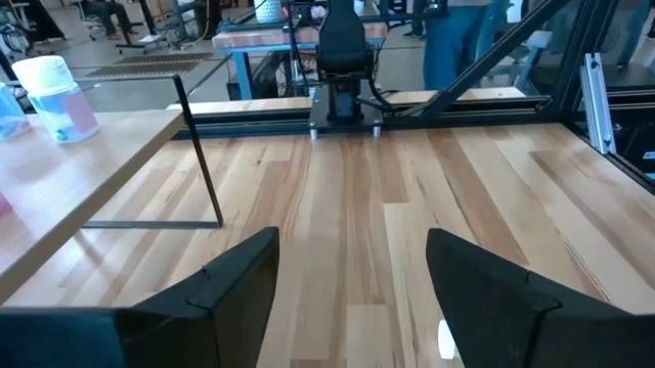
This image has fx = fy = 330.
Question: Does aligning the hand with the white cap at (42, 72) involve moving right? Reply YES or NO.
Answer: NO

Question: How deep is the white cap at (42, 72) relative to the fingertips, in the gripper's pointing direction, in m? Number only.
Answer: 0.171

Question: need the TCP aimed at the white cap at (42, 72), camera frame up or down?
Answer: up

